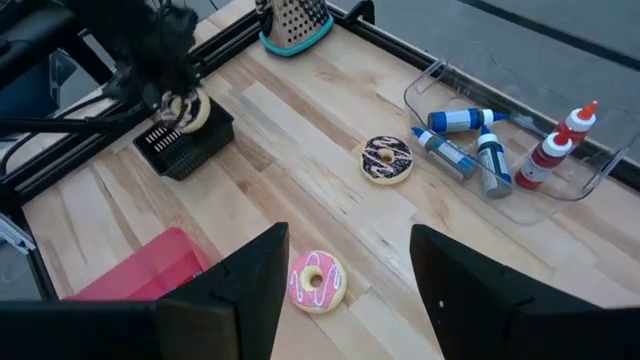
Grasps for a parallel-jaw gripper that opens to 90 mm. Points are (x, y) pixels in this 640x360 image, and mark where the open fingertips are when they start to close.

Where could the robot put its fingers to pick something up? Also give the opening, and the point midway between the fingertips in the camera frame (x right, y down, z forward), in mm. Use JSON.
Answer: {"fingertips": [[358, 163], [414, 165]], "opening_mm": 90, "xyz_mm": [106, -27, 527]}

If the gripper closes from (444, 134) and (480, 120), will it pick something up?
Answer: No

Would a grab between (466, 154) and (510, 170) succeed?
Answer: No

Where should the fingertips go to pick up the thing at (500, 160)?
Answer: [[466, 150], [498, 129]]

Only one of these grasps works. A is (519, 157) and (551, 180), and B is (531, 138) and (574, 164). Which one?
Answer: B

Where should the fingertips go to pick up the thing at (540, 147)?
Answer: [[541, 135], [575, 154]]

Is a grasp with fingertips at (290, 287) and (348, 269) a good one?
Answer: Yes

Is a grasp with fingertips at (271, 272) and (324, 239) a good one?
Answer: No

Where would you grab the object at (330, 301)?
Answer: [[292, 305], [345, 265]]

